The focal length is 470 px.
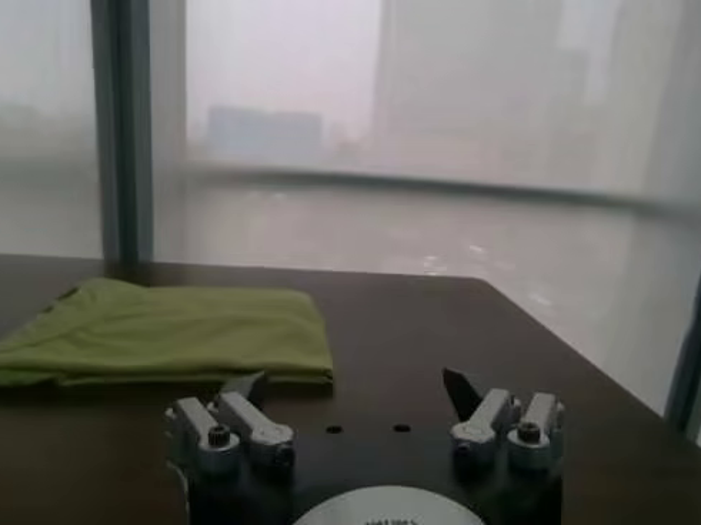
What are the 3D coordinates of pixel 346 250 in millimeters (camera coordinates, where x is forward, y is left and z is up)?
(981, 10, 25)

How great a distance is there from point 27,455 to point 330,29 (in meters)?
0.84

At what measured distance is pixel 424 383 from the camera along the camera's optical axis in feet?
1.43

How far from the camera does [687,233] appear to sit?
101.0cm

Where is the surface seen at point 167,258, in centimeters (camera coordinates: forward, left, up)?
(95.1, 37.4, 0.7)

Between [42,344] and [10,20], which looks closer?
[42,344]

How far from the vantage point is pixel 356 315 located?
59.6cm

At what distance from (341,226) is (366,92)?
266 mm

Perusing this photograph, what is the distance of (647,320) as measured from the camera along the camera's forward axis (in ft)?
3.46

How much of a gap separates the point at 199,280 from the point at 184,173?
334 millimetres

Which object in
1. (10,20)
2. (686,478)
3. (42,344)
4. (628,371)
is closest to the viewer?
(686,478)

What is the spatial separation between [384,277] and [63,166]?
65.0 centimetres

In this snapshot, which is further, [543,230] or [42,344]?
[543,230]

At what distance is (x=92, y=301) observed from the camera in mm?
502

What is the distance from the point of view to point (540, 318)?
1.03 m

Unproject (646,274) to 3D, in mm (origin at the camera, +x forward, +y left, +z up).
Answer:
(1033, -641, -27)

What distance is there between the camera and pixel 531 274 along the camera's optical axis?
3.333 ft

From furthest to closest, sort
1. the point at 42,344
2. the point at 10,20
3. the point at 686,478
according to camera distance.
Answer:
the point at 10,20 > the point at 42,344 > the point at 686,478

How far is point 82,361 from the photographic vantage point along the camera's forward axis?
38.4 cm

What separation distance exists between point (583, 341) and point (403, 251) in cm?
45.6

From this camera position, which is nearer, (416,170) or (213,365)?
(213,365)

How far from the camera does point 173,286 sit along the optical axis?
64.4 cm

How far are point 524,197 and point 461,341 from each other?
1.793ft
